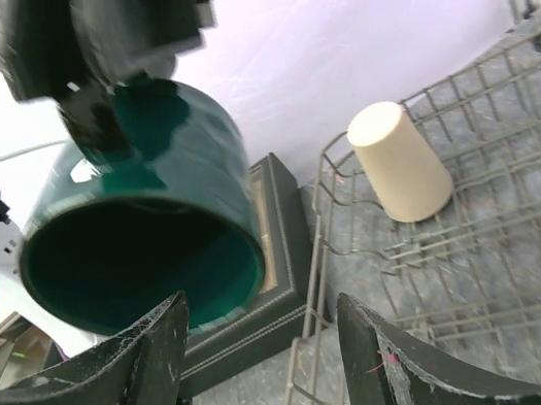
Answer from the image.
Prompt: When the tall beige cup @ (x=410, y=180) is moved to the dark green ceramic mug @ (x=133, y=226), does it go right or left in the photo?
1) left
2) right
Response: 1

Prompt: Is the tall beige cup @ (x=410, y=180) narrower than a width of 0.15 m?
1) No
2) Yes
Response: 2

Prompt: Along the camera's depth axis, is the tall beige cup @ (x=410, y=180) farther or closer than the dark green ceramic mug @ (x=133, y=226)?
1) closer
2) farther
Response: 2

